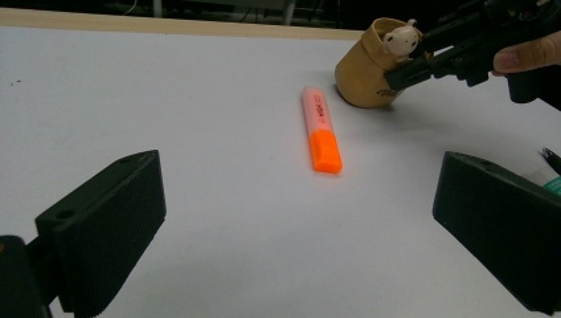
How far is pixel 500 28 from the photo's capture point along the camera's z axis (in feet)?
0.79

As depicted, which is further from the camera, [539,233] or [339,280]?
[339,280]

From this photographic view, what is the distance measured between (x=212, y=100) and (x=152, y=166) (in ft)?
0.71

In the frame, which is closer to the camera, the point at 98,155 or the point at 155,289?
the point at 155,289

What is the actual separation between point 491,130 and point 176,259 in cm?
41.4

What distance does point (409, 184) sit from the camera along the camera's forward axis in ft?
0.87

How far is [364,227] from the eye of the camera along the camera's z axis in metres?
0.22

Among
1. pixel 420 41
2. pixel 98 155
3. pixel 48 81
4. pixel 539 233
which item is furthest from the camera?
pixel 420 41

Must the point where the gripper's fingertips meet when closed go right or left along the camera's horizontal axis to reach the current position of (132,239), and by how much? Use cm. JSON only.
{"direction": "left", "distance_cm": 4.7}

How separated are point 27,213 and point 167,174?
8.1 centimetres

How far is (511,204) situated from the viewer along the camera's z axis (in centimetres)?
7.2

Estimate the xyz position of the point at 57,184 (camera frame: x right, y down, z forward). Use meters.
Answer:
(-0.143, 0.016, 0.183)

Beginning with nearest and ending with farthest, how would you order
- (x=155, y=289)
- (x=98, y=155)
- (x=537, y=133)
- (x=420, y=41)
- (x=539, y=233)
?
(x=539, y=233) → (x=155, y=289) → (x=98, y=155) → (x=420, y=41) → (x=537, y=133)

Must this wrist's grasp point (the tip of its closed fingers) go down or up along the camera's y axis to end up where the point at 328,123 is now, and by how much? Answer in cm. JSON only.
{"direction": "up", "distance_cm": 3.6}

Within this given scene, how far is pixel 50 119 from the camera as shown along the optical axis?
218 mm

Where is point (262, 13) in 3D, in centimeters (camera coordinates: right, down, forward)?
(-13.1, -105.0, 206.8)

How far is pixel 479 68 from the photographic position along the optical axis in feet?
0.82

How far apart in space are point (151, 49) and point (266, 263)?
275 millimetres

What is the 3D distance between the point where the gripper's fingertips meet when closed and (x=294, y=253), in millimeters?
98

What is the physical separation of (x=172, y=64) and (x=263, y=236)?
0.735 ft

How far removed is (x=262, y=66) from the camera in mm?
356

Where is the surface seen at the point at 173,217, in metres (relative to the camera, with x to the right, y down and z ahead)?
(-0.069, 0.038, 0.187)

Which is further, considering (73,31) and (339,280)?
(73,31)

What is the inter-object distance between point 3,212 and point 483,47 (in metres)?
0.36

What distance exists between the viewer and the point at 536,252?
0.216ft

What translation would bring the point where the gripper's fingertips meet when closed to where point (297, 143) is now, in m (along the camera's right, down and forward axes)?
(0.005, -0.016, 0.157)

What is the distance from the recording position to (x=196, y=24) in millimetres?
441
